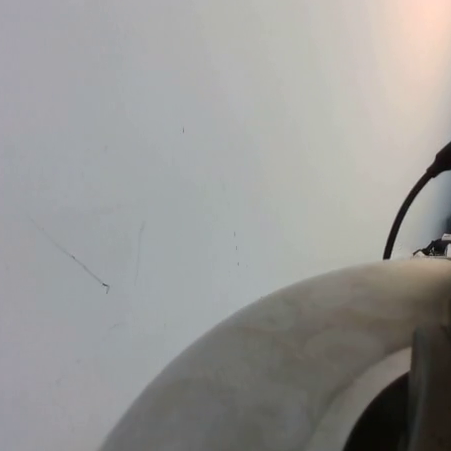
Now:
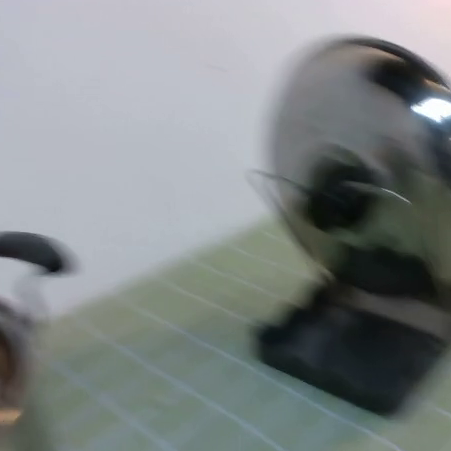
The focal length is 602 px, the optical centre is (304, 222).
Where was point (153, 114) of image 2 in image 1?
[7, 366]
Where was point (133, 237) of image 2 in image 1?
out of view
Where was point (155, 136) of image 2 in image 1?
[4, 393]
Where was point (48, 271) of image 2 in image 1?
out of view
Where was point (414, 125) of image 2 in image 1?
out of view
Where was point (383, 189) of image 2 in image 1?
out of view
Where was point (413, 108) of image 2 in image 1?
out of view
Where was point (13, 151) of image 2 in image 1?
out of view
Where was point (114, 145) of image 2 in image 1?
out of view
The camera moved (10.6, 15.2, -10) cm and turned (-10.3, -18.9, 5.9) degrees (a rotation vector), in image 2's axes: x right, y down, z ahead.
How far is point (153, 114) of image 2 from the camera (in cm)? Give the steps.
Same point in image 1: (7, 366)
Lens distortion: small
With the camera's turn undone = (7, 366) rotated by (10.3, 18.9, -5.9) degrees = (240, 263)
Parallax in y = 263 − 114 = 149 px
Pixels from centre = 263 − 222 = 41 px
Depth = (focal length × move down − pixels from centre × move ahead) / parallax = (602 × 15.2 − 41 × (-10)) / 149 = (9150.4 − (-410)) / 149 = 9560.4 / 149 = 64.2 cm
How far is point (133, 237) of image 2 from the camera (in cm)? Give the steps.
Same point in image 1: out of view, so can't triangulate
Depth ≈ 66.7 cm
